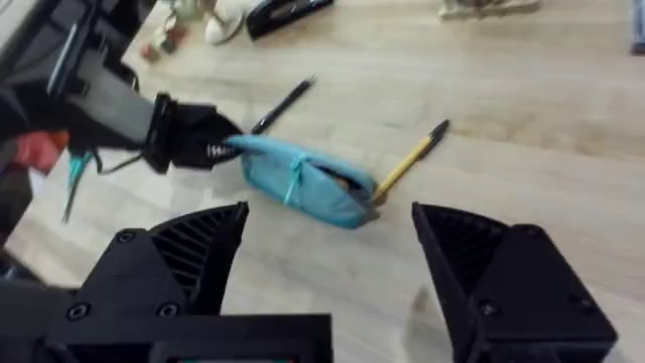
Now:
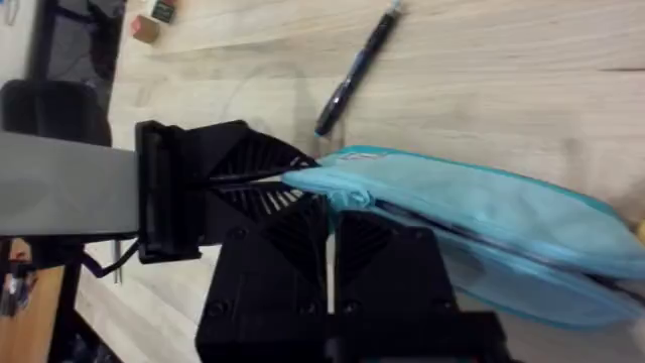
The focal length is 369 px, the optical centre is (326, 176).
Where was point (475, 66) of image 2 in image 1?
[337, 115]
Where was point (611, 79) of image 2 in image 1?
[385, 130]
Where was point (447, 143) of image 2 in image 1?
[316, 149]
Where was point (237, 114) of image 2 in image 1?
hidden
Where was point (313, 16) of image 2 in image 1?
[267, 73]
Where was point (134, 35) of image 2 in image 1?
[140, 53]
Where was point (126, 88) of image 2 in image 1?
hidden
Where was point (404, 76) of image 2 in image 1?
[305, 114]
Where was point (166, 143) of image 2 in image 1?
[170, 108]
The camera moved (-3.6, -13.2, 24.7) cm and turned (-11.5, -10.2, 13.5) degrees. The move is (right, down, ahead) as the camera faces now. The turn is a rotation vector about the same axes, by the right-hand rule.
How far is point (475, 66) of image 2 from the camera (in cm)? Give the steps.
Same point in image 1: (337, 115)
Lens distortion: small
With the camera's turn undone = (337, 115) rotated by (11.5, 10.2, -13.5) degrees = (381, 25)
Disparity in x = 381 - 475 = -94 px
Pixels from centre = 381 - 326 = 55 px
Depth = (focal length × move right - pixels from centre × move ahead) / disparity = (369 × (-3.6) - 55 × 24.7) / (-94) = (-1328.4 - 1358.5) / (-94) = -2686.9 / (-94) = 28.6 cm
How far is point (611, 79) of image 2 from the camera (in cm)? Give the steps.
Same point in image 1: (385, 130)
Lens distortion: small
With the camera's turn undone = (385, 130) rotated by (11.5, 10.2, -13.5) degrees = (437, 26)
Disparity in x = 437 - 611 = -174 px
Pixels from centre = 437 - 326 = 111 px
Depth = (focal length × move right - pixels from centre × move ahead) / disparity = (369 × (-3.6) - 111 × 24.7) / (-174) = (-1328.4 - 2741.7) / (-174) = -4070.1 / (-174) = 23.4 cm
